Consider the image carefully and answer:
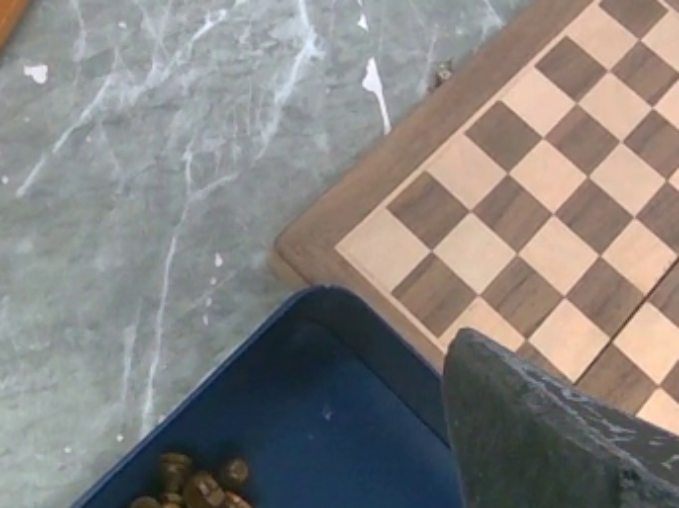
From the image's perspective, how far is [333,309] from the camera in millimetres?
381

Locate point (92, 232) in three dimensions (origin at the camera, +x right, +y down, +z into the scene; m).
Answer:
(-0.119, -0.010, 0.401)

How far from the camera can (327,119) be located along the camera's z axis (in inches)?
17.87

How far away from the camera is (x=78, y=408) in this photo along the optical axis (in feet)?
1.220

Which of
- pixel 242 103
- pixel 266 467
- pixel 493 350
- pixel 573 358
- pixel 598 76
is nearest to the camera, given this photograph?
pixel 493 350

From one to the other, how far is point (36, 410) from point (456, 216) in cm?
21.6

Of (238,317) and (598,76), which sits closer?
(238,317)

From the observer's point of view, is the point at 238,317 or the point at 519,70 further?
the point at 519,70

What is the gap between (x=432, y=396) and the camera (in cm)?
37.9

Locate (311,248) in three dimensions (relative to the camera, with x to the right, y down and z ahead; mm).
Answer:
(-14, -3, 399)

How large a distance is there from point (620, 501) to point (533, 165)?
37.2 cm

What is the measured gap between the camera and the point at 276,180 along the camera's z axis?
43.4cm

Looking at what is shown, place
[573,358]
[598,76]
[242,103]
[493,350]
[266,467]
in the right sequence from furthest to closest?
[598,76], [242,103], [573,358], [266,467], [493,350]

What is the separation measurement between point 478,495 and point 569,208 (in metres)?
0.329

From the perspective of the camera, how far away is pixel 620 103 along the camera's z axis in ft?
1.544

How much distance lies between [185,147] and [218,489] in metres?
0.176

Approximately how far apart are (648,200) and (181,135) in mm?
238

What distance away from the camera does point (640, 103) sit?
1.554 ft

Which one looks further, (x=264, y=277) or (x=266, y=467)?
(x=264, y=277)

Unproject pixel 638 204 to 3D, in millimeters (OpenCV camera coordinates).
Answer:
(148, -25, 451)

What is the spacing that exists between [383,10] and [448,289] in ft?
0.573

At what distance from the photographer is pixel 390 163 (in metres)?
0.425

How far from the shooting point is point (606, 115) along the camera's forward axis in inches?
18.33
